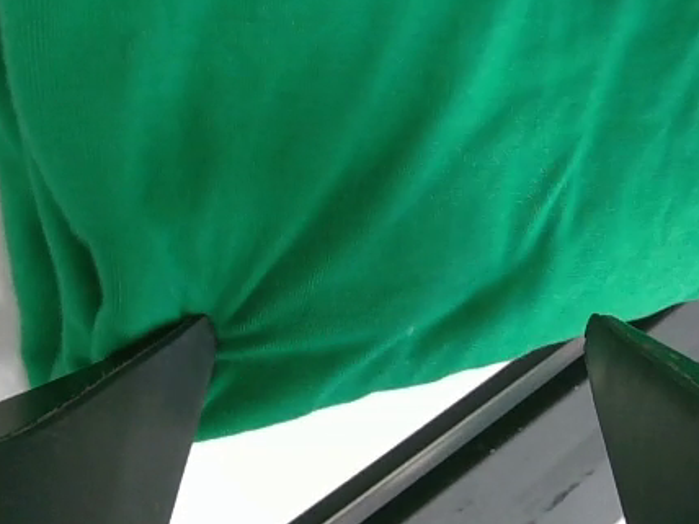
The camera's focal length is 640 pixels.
- end effector advance needed to reach the cloth at (391, 115): 3 cm
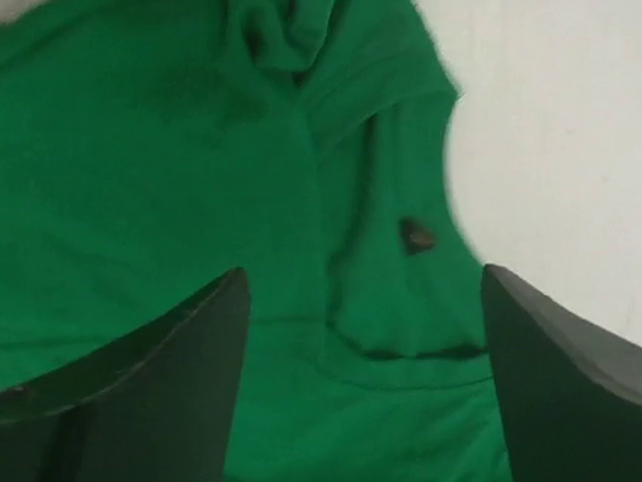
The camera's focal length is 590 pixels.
- end effector advance needed to reach the green shirt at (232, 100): 10 cm
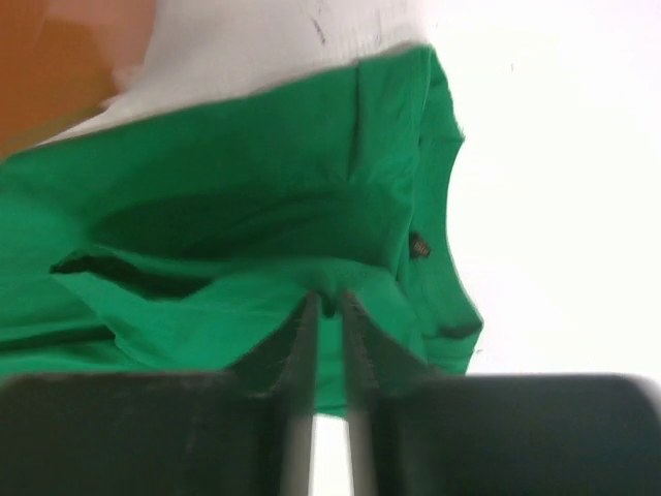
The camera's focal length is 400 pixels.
- end effector advance needed to reach the cloth at (166, 237): 8 cm
